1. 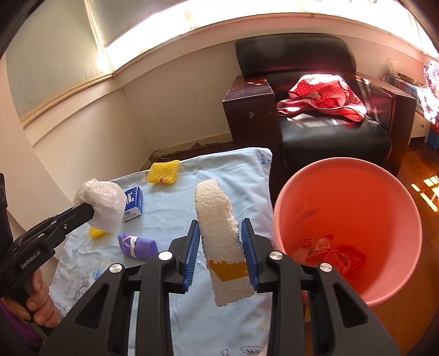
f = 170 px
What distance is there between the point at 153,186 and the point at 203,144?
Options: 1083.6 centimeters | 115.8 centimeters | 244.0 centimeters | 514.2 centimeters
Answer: 115.8 centimeters
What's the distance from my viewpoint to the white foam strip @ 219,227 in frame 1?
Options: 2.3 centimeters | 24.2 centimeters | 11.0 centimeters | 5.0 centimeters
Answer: 11.0 centimeters
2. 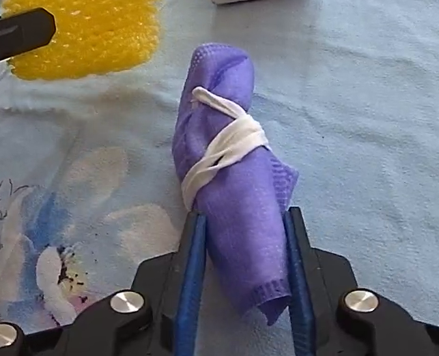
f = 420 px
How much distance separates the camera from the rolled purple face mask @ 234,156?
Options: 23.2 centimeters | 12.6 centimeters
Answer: 12.6 centimeters
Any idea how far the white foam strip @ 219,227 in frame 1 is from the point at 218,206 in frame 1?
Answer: 1.5 centimeters.
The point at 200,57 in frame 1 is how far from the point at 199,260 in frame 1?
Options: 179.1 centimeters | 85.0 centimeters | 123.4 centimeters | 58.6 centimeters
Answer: 123.4 centimeters
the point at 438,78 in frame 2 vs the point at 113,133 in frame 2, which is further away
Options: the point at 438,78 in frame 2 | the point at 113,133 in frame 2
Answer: the point at 113,133 in frame 2
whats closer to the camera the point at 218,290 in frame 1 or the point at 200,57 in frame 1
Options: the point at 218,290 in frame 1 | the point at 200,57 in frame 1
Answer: the point at 218,290 in frame 1
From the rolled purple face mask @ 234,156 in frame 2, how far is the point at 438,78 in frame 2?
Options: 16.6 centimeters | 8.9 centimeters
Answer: 8.9 centimeters
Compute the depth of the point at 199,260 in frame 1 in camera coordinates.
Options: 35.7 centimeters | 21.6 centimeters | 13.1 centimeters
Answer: 21.6 centimeters
